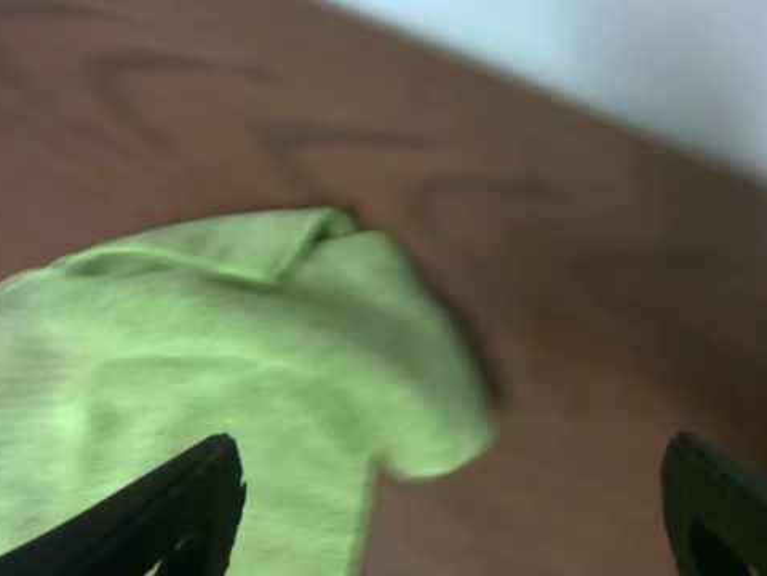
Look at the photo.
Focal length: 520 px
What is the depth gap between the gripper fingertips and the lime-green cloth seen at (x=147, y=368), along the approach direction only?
154 mm
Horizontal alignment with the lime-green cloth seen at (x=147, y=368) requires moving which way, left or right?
left
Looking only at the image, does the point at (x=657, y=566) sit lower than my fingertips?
yes
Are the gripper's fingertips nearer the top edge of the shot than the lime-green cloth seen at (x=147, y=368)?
no
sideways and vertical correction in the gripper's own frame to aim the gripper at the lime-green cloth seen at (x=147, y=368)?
left by 156 mm / down by 80 mm
